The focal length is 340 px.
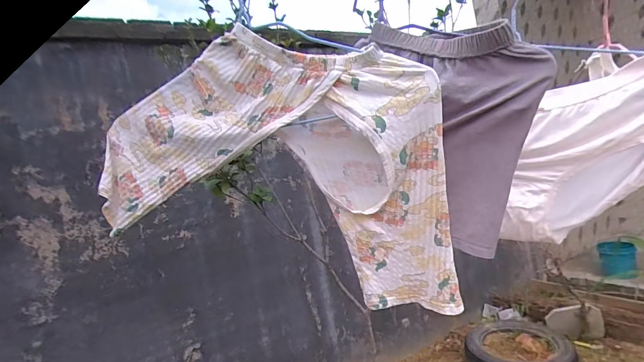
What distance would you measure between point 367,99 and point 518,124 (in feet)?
0.54

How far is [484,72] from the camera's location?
0.39 meters

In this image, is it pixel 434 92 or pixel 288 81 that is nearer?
pixel 434 92

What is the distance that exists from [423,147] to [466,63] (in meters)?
0.11

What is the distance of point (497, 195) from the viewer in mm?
386

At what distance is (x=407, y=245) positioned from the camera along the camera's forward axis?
427mm

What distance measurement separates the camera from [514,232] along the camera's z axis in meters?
0.54

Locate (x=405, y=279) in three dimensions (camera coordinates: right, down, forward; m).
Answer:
(0.110, 0.131, 0.447)

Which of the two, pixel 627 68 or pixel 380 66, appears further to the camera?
pixel 627 68

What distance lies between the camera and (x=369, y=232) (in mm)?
439

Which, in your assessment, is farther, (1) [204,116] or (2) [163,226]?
(2) [163,226]

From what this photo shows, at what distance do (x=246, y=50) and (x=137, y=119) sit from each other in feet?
0.61

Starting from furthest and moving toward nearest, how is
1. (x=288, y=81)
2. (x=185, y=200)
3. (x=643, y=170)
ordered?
1. (x=185, y=200)
2. (x=643, y=170)
3. (x=288, y=81)

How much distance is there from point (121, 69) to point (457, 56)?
1.96 metres

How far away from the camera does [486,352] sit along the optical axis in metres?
2.19

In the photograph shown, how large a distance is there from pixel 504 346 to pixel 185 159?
263.3 cm

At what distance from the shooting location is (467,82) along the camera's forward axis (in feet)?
1.27

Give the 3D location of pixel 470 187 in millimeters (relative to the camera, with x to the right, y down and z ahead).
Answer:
(177, 8, 401)

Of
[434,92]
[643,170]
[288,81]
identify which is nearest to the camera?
[434,92]

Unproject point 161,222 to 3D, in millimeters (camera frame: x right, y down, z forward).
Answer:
(-1141, 293, 2404)

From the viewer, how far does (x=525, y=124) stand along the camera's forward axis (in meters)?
0.36

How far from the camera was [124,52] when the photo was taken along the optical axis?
1.82 meters

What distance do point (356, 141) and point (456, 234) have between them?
0.17m
